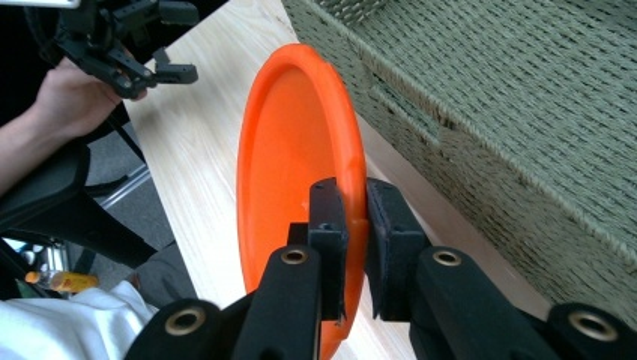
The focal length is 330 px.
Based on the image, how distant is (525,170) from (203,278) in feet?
0.99

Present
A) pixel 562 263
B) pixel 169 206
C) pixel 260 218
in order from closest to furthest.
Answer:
pixel 562 263, pixel 260 218, pixel 169 206

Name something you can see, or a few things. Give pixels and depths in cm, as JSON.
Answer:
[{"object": "plate", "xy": [296, 173], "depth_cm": 20.3}]

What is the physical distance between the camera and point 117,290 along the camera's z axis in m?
0.47

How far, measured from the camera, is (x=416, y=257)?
7.3cm

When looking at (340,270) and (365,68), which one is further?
(365,68)

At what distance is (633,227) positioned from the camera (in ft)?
0.78

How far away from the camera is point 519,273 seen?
0.818ft

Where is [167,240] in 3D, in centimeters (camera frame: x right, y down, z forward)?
(-58.3, 23.6, 126.0)

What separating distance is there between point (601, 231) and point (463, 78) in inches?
9.04

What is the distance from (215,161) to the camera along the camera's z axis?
40.0 centimetres

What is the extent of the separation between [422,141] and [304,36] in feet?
0.62

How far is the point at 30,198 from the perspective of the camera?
407 mm

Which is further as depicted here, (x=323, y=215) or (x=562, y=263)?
(x=562, y=263)

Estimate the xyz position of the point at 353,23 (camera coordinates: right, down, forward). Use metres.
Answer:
(0.044, -0.193, 0.400)

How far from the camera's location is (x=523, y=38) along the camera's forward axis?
32.9cm

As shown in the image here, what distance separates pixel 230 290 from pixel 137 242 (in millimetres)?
377

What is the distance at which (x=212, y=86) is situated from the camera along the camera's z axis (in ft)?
1.51
